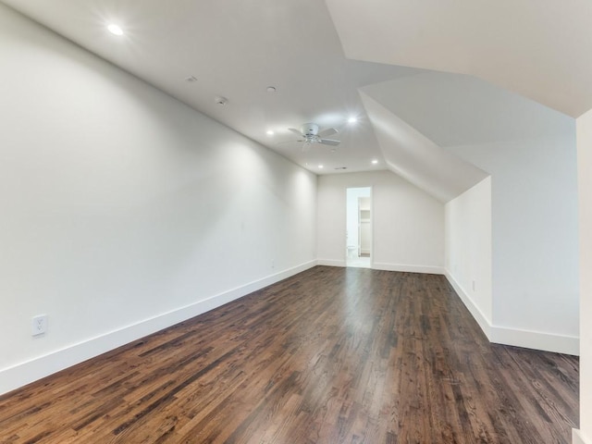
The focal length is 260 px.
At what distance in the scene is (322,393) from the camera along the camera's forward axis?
1.83 m

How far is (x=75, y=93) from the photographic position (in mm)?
2199

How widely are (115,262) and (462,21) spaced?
10.2 feet

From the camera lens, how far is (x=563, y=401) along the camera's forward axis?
1.76 m

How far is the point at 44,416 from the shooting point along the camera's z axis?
5.18 ft

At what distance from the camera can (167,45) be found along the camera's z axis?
7.06 ft

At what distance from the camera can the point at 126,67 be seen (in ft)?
8.24

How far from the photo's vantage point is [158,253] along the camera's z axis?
289cm

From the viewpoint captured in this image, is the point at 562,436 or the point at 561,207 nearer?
the point at 562,436

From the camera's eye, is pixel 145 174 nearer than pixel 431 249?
Yes

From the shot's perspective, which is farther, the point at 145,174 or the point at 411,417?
the point at 145,174

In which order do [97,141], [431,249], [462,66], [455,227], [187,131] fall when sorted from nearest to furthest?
1. [462,66]
2. [97,141]
3. [187,131]
4. [455,227]
5. [431,249]

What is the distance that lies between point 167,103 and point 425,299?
15.5 feet

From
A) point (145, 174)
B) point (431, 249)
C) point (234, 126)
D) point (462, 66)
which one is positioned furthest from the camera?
point (431, 249)

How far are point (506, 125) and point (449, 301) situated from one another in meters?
2.81

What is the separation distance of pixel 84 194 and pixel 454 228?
567 cm

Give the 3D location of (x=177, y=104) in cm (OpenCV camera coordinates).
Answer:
(-147, -145, 315)

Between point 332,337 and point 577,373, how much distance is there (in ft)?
6.62

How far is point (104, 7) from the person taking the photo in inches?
70.0

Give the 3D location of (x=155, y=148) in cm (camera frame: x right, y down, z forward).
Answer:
(-159, -84, 290)

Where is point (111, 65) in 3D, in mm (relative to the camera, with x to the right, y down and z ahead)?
(-1775, -1508, 2455)

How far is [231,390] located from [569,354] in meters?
3.09

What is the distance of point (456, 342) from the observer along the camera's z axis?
8.73ft
